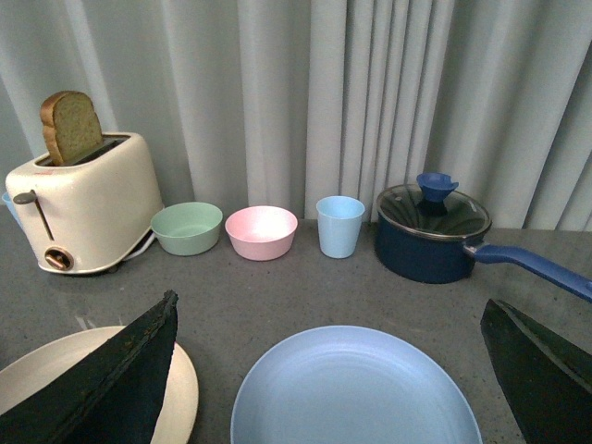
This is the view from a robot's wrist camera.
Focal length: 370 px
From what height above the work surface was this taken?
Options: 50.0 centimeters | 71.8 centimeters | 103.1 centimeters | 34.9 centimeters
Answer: 34.9 centimeters
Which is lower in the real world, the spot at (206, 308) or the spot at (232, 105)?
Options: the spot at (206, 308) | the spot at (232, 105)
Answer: the spot at (206, 308)
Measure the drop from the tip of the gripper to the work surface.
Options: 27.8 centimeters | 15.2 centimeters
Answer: 27.8 centimeters
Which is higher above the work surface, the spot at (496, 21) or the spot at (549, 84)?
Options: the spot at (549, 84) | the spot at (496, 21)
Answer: the spot at (496, 21)
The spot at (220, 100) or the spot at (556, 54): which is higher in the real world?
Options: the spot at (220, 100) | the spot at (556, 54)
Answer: the spot at (556, 54)
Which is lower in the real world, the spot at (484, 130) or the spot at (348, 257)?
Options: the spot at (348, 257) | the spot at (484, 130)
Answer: the spot at (348, 257)
